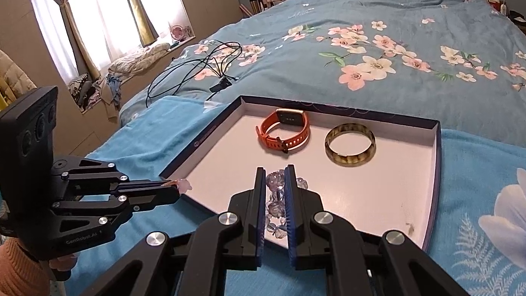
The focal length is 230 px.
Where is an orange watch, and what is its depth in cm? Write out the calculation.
Pixel: (283, 115)
Edges: (266, 146), (305, 113)
Apparent size = √((305 − 266)² + (146 − 113)²) = 51 px
Real size ≈ 6.7 cm
Distance = focal length × real size ÷ apparent size = 230 × 6.7 ÷ 51 = 30.2 cm
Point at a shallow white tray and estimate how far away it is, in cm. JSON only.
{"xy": [390, 192], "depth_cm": 20.5}
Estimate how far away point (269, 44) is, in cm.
93.4
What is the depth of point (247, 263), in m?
0.065
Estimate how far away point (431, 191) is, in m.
0.181
